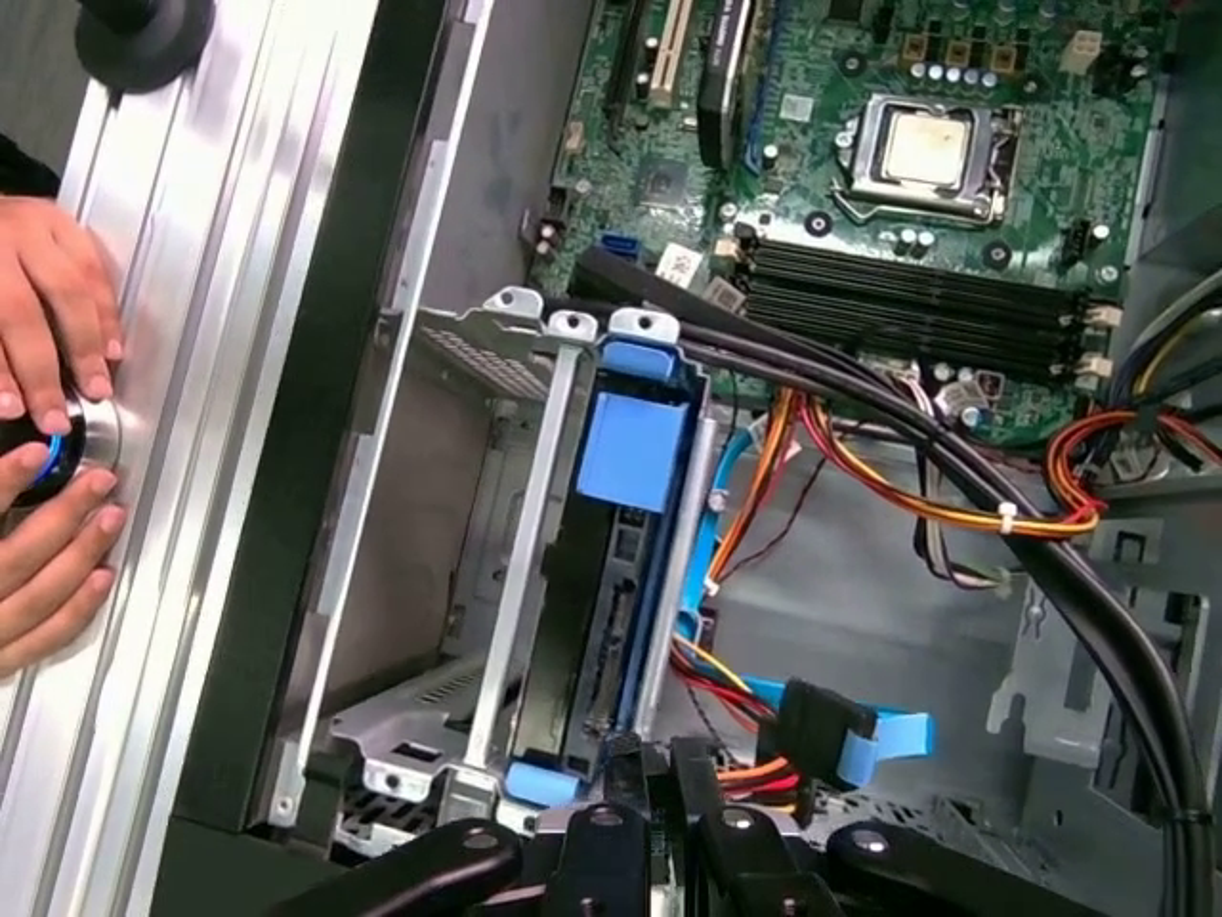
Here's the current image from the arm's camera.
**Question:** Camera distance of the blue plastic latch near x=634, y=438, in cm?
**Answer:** 18.8 centimeters.

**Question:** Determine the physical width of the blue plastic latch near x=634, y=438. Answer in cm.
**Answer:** 2.2 centimeters.

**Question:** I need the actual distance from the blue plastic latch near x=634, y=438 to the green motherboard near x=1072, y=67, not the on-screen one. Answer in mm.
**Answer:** 286 millimeters.

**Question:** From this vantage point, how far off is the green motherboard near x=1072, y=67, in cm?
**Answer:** 32.1 centimeters.

